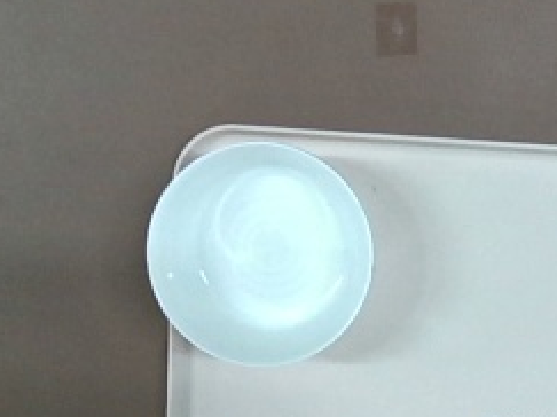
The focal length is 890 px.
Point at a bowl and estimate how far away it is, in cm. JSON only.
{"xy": [260, 248], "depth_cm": 50.6}
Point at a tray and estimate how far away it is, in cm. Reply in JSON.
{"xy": [505, 374], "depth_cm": 53.5}
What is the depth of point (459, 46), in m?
0.51
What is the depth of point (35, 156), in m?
0.52
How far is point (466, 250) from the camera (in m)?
0.53
